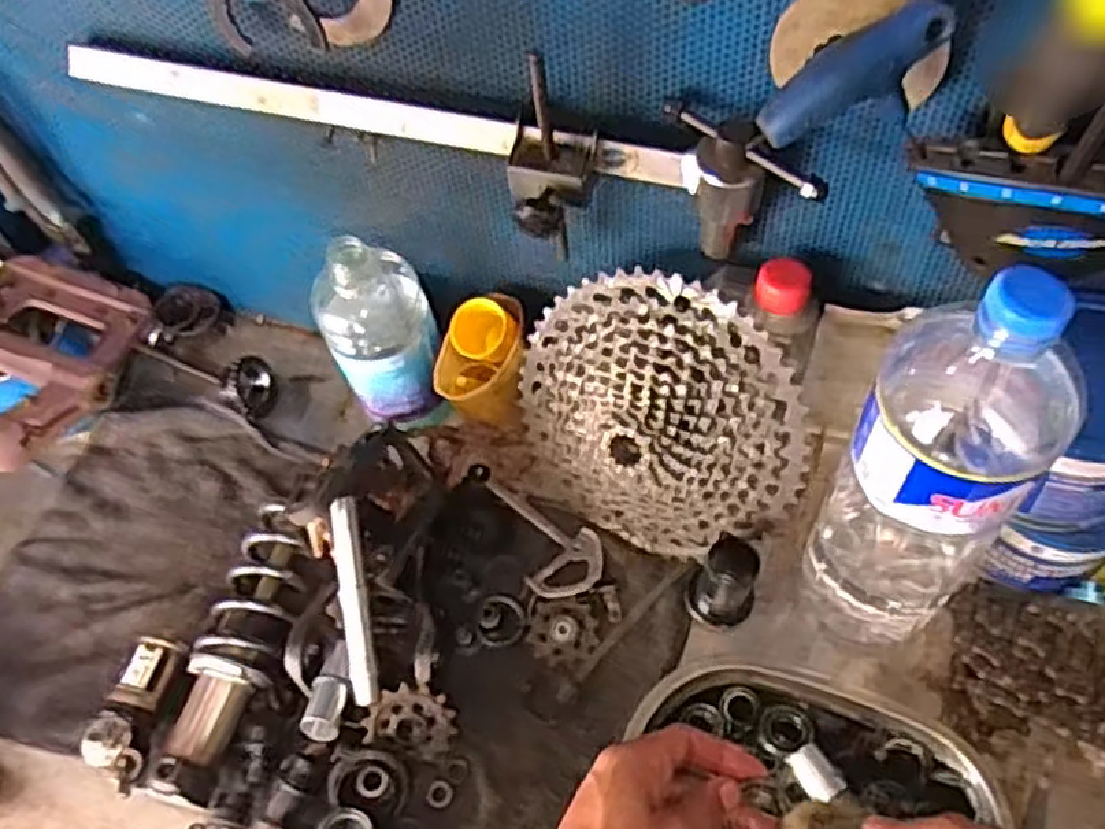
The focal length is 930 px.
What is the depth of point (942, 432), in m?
0.455
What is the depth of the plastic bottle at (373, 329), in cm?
64.9
